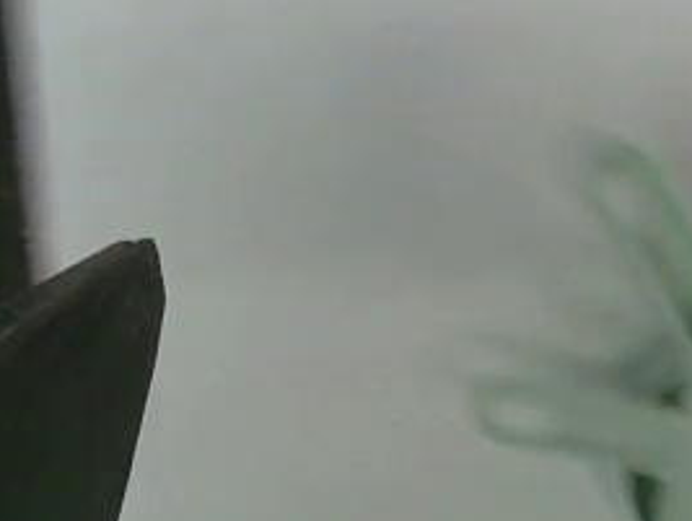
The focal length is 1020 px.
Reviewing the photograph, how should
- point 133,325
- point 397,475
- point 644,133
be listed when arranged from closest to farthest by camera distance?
point 133,325
point 397,475
point 644,133

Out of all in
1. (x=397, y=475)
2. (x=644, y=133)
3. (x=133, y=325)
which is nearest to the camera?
(x=133, y=325)

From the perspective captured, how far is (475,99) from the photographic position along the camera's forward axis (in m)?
0.401

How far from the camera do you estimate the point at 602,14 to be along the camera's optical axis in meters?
0.413

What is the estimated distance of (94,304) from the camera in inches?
5.02

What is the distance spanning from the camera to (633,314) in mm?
394

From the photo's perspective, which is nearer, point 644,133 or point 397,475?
point 397,475

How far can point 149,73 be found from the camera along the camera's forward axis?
0.391 meters

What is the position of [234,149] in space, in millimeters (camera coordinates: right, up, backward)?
(-42, 43, -389)

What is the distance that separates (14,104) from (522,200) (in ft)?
0.638

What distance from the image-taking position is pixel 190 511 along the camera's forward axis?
0.369 meters

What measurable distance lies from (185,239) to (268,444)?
0.261ft

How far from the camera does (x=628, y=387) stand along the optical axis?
0.389 metres

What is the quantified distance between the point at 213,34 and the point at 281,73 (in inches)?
1.18

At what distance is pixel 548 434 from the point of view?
1.260ft

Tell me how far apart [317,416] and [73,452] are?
0.257 m

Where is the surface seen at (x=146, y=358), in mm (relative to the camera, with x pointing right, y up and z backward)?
(-28, -13, -150)

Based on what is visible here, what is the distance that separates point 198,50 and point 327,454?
159 millimetres

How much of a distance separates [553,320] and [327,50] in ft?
0.451

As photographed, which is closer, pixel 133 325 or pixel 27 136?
pixel 133 325

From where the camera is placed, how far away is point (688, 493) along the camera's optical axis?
1.262 feet

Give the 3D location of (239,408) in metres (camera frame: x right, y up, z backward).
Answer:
(-0.038, -0.051, -0.375)

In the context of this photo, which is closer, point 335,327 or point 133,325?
point 133,325
